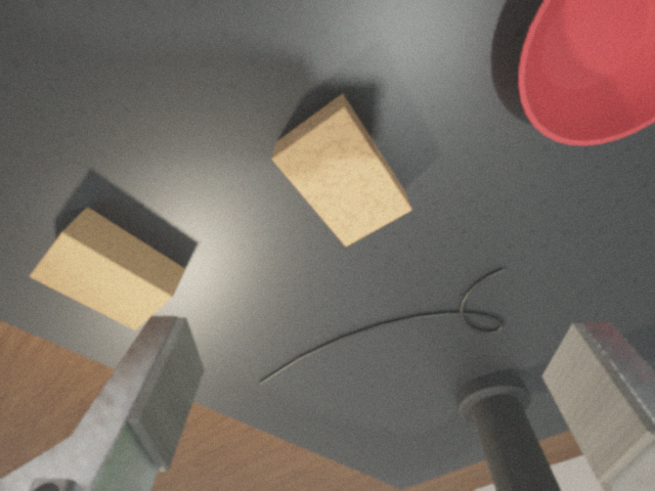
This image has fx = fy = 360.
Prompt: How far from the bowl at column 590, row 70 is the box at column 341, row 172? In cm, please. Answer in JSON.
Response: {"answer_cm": 17}

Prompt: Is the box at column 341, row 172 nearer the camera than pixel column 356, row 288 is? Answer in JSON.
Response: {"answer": true}

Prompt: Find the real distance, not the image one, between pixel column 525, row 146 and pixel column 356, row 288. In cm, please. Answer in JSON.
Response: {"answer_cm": 19}

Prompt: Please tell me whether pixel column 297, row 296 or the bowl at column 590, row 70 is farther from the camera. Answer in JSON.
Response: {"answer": "pixel column 297, row 296"}

